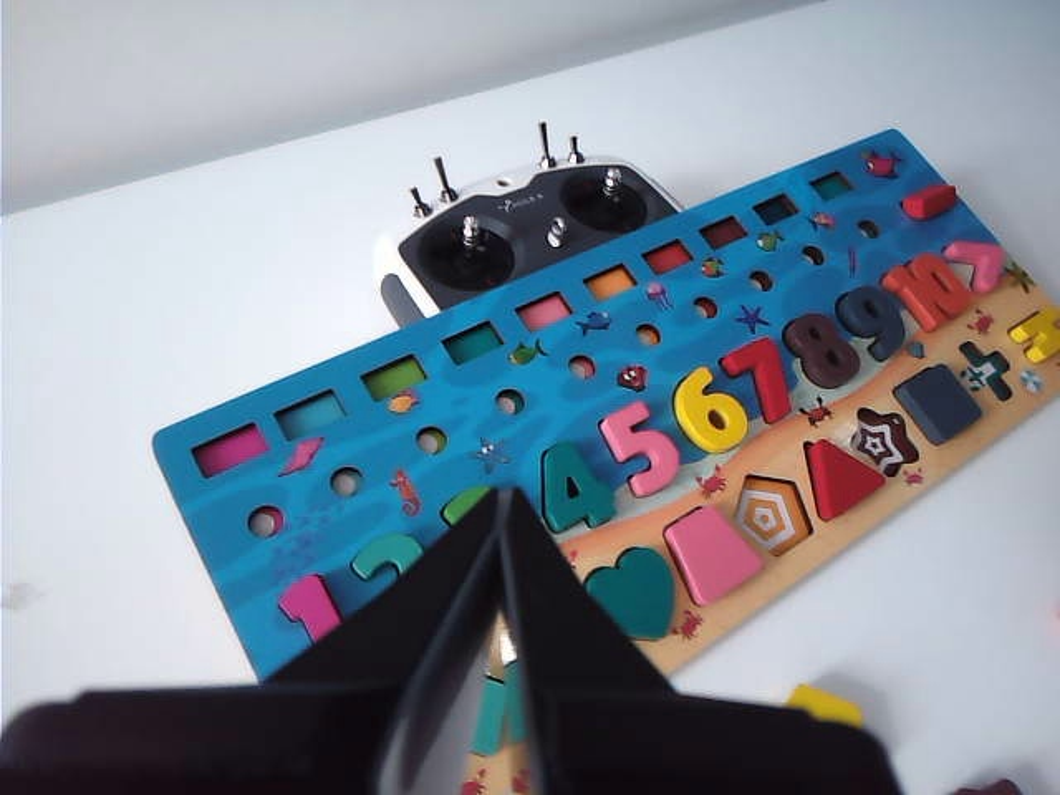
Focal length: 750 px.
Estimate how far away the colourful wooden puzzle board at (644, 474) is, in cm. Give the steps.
Actual span ≈ 18.4 cm
Edges: (557, 266), (713, 638)
Span in the image = √((713 − 557)² + (638 − 266)²) = 403 px
Depth = focal length × actual span / span in the image = 750 × 18.4 / 403 = 34.2 cm
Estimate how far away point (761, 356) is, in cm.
35.7
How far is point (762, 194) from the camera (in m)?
0.417
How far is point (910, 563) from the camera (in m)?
0.334
